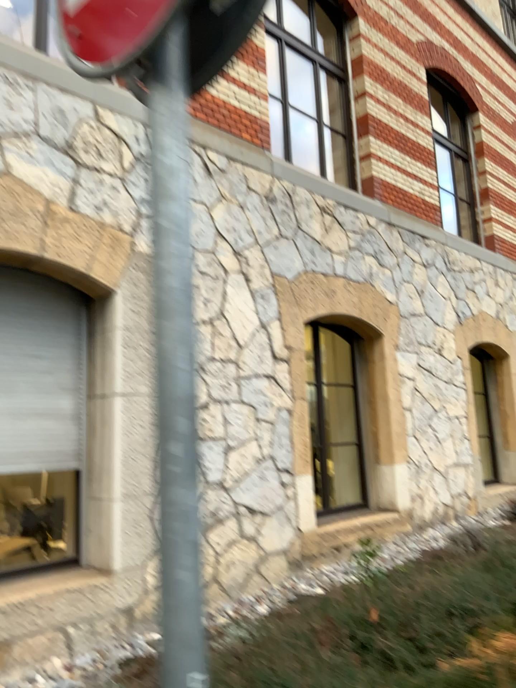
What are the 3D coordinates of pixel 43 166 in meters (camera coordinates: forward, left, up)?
(3.66, 1.36, 1.08)

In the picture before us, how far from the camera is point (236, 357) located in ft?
14.9

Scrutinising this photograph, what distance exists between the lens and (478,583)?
3100 millimetres

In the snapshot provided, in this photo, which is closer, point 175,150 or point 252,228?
point 175,150

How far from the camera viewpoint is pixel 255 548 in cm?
447

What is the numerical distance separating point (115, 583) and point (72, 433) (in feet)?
3.35

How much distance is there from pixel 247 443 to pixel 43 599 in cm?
184

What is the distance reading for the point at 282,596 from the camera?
4266 millimetres

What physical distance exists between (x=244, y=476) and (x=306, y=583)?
37.1 inches

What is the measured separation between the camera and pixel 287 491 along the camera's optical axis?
15.7 ft

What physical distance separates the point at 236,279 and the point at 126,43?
3.62 metres

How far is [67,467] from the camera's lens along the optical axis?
3844 millimetres

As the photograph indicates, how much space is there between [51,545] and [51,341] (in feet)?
4.39

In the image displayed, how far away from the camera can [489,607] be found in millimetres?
2850

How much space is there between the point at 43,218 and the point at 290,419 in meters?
2.56

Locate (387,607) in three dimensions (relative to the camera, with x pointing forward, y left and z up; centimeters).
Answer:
(304, -69, -143)

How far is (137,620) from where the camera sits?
356 cm

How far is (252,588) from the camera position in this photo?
4.34m

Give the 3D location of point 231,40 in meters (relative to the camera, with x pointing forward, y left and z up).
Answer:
(1.20, 0.05, 0.62)
